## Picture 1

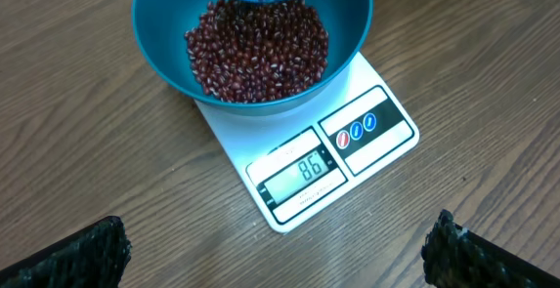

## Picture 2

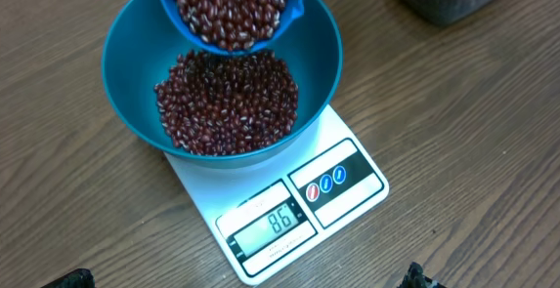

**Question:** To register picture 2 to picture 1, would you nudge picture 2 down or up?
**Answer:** Up.

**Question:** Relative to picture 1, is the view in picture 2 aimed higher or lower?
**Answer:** Higher.

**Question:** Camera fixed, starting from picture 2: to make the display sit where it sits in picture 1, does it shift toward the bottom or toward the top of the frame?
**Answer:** Toward the top.

